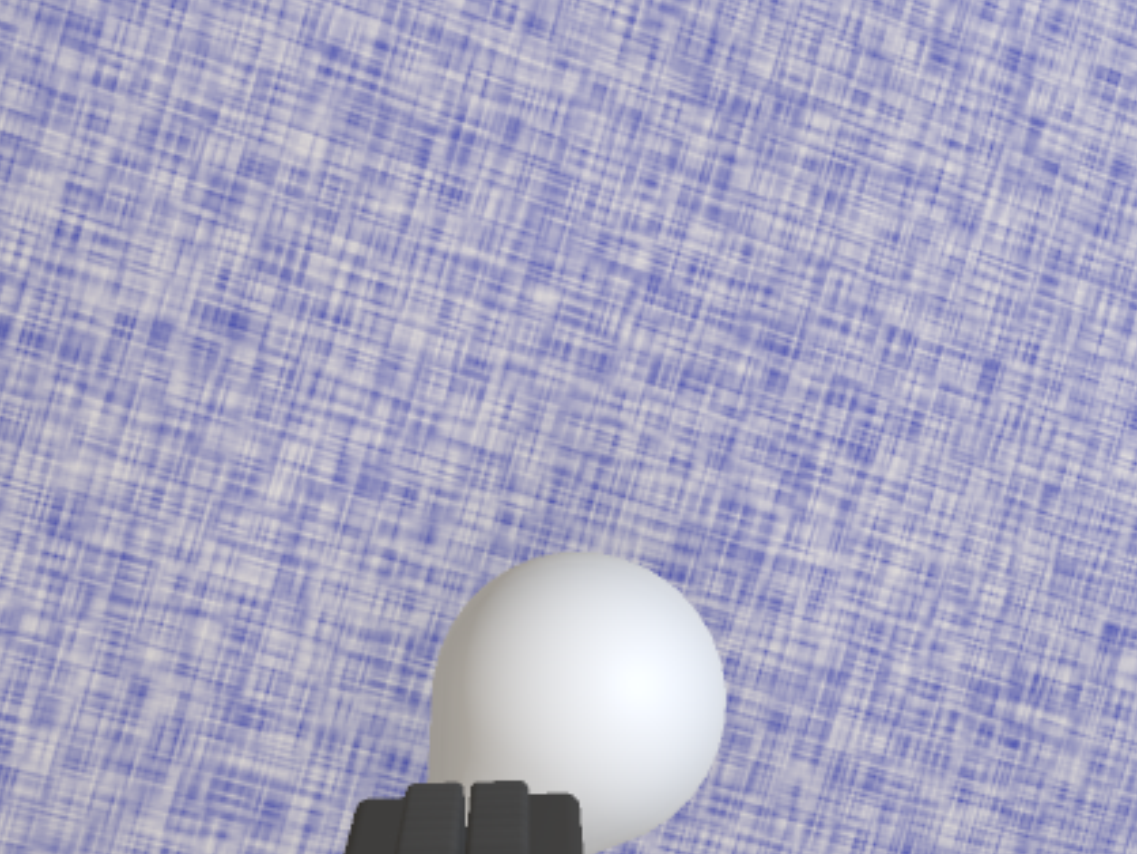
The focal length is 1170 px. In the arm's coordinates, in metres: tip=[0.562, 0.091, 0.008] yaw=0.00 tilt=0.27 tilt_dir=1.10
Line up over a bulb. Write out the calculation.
Bulb: at (580, 692)
Going straight down, the gripper lands at: (445, 736)
Gap right in the picture ≈ 0.023 m
Gap up in the picture ≈ 0.010 m
Picture right, in the arm's axes = (cos(yaw), sin(yaw)) = (cos(0.00), sin(0.00)) = (1.000, 0.000)
Picture up, in the arm's axes = (-sin(yaw), cos(yaw)) = (0.000, 1.000)
Move = gap right × picture right + gap up × picture up = 0.023 × (1.000, 0.000) + 0.010 × (0.000, 1.000) = (0.023, 0.010) m
Target = tip + move = (0.562, 0.091) + (0.023, 0.010) = (0.585, 0.101) m
Length of the move = √(0.023² + 0.010²) = 0.025 m
Lined up to begin with (within 0.02 m)? 0.025 ≥ 0.02, so no
